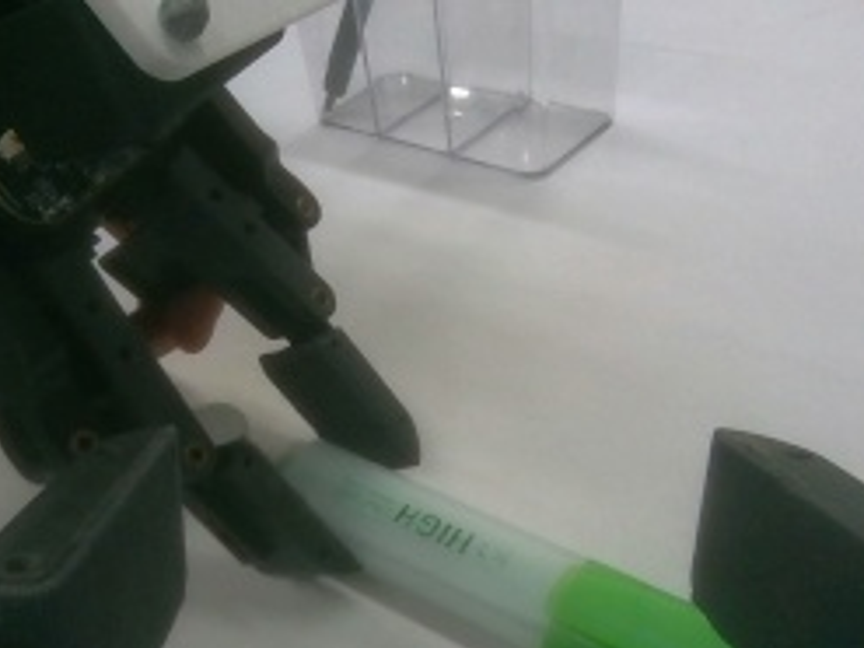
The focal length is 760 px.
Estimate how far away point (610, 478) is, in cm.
19.3
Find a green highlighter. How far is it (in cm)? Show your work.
Location: (613, 635)
Edges: (495, 635), (546, 539)
Apparent size = √((546 − 495)² + (635 − 539)²) = 109 px
True size ≈ 2.3 cm
Depth = focal length × true size ÷ apparent size = 760 × 2.3 ÷ 109 = 16.0 cm
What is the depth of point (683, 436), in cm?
19.8
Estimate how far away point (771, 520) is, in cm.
8.3
